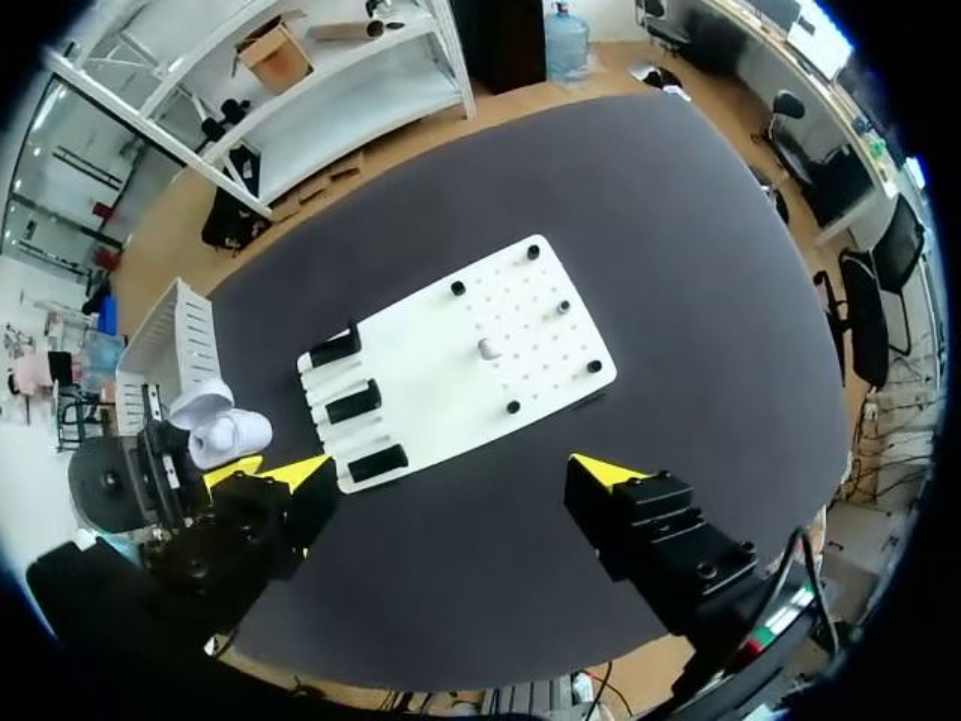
Question: Compute the depth of the white board near column 445, row 394 in camera coordinates.
1: 29.1 centimeters
2: 14.9 centimeters
Answer: 1

Question: Could you tell me whether the white board near column 445, row 394 would fit into a gap 20 centimeters wide?
1: Yes
2: No
Answer: 1

